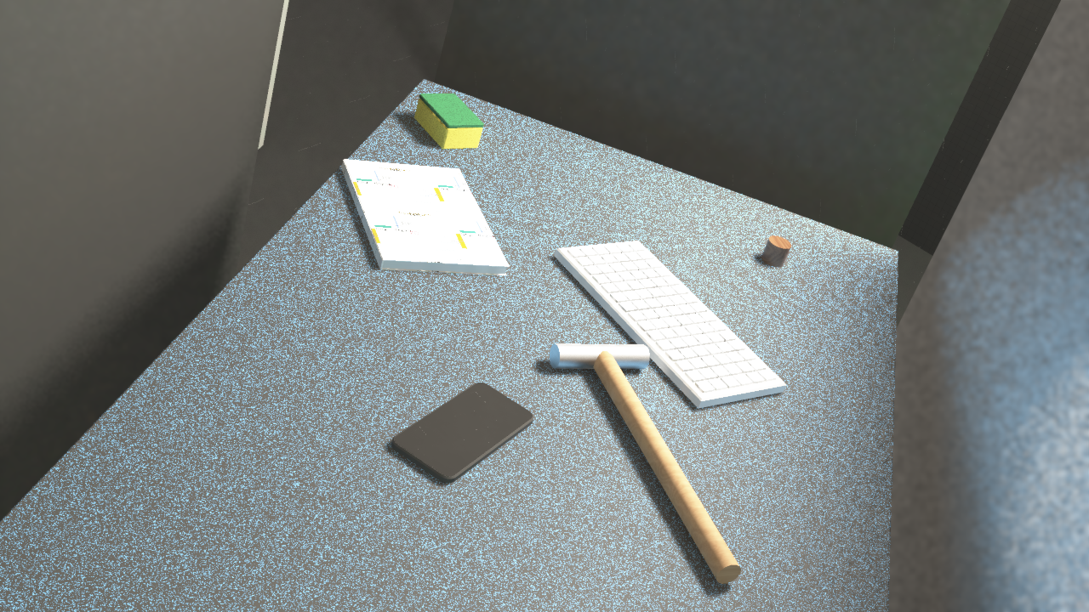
which is nearer, the cylinder at pixel x=776, y=251 or the hammer at pixel x=650, y=443
hammer
Farther one, the spot at pixel x=375, y=119 or the book at pixel x=422, y=219?
spot at pixel x=375, y=119
How far away from the viewer does the keyboard at pixel x=669, y=323 sit, in feet?
5.1
Which is nearer in depth, the spot at pixel x=339, y=67 or the spot at pixel x=386, y=201?
spot at pixel x=386, y=201
Of the spot at pixel x=846, y=584 and the spot at pixel x=681, y=376, which has the smaller depth?
spot at pixel x=846, y=584
From this vantage point, how far off is the spot at pixel x=741, y=481, in feet?
4.5
depth of the spot at pixel x=442, y=440
Report lengths in feet.
4.2
